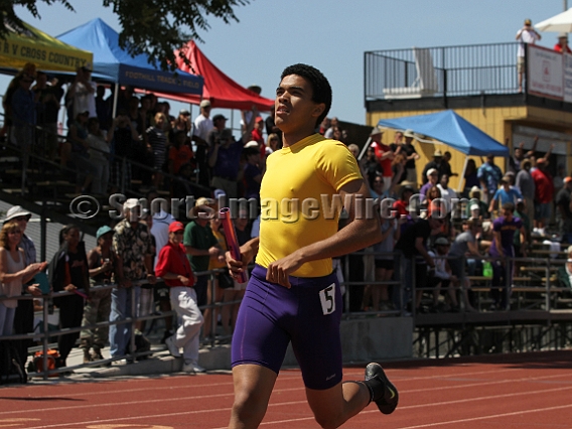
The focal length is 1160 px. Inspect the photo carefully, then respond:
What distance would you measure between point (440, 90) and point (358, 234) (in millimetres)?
32230

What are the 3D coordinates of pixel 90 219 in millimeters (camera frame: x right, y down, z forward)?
(-3164, 73, 18640)

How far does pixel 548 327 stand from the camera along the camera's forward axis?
25.9 meters

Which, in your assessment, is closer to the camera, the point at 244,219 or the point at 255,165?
the point at 244,219

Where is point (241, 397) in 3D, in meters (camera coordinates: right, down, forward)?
(-0.21, 0.86, 5.41)

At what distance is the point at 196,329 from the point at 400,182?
11.1 m

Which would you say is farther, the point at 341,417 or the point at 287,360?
the point at 287,360

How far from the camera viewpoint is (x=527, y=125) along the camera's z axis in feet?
120

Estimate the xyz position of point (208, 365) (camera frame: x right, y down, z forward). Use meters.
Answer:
(-0.99, 1.93, 14.78)

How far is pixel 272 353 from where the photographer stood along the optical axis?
5554 millimetres

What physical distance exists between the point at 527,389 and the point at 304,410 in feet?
11.1

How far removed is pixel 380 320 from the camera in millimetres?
17578

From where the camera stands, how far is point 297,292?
566 cm

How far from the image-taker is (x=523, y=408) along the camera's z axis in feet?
35.4

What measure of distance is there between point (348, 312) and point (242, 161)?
12.8 feet

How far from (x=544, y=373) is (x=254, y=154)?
6.33 meters

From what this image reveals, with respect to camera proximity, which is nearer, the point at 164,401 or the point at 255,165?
the point at 164,401

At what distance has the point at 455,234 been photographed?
22379 millimetres

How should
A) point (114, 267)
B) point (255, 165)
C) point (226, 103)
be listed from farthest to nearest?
1. point (226, 103)
2. point (255, 165)
3. point (114, 267)

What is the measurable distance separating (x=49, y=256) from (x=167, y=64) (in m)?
8.77

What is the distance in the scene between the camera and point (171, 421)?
9.50 m

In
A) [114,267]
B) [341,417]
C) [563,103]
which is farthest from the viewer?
[563,103]

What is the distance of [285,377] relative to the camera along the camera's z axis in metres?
13.8
